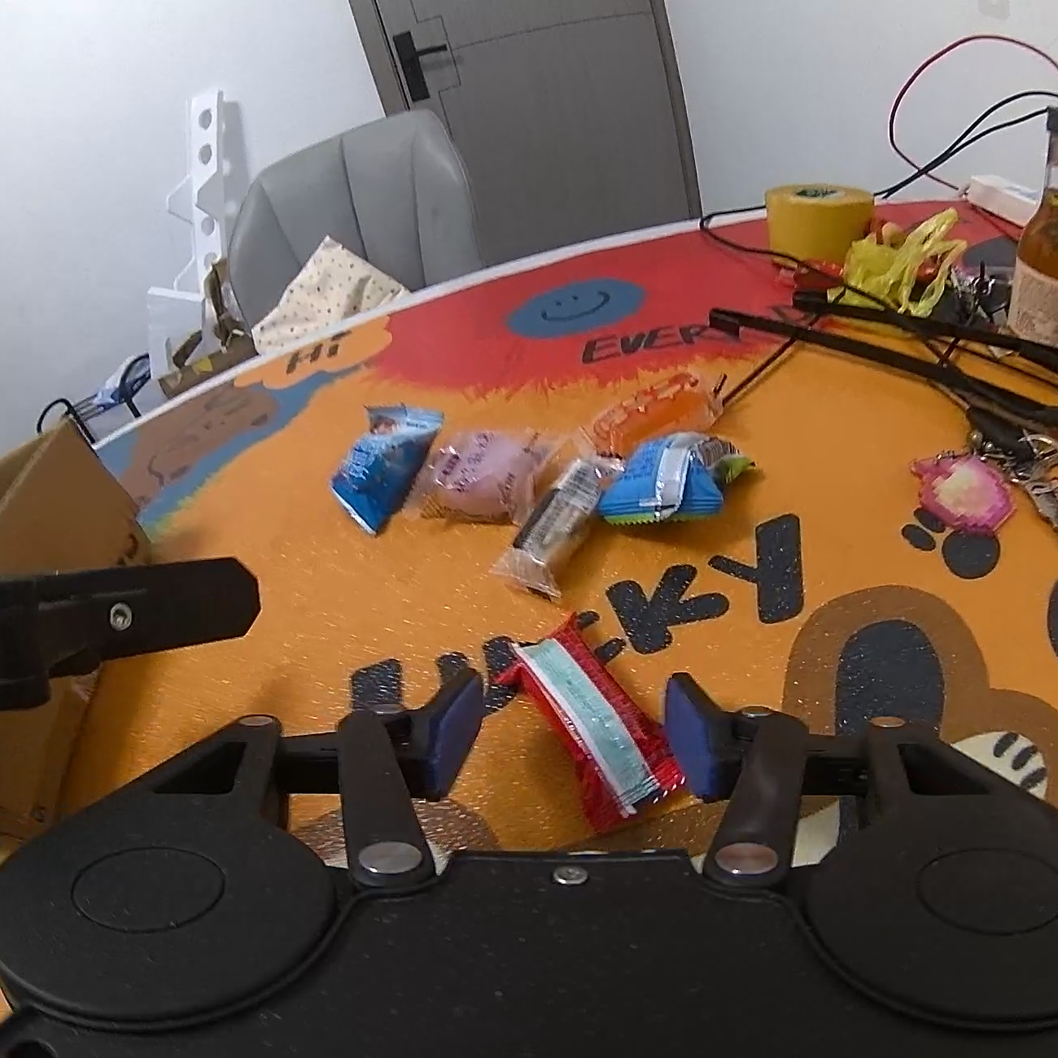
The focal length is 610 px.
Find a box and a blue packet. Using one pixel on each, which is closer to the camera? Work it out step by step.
Box: at (80, 516), depth ≈ 24.0 cm
Blue packet: at (378, 472), depth ≈ 26.7 cm
Depths: 24.0 < 26.7
Answer: box
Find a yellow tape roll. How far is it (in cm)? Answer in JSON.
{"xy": [817, 222], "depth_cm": 34.4}
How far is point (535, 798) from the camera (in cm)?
16.8
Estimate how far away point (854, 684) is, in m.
0.169
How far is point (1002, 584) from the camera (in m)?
0.177
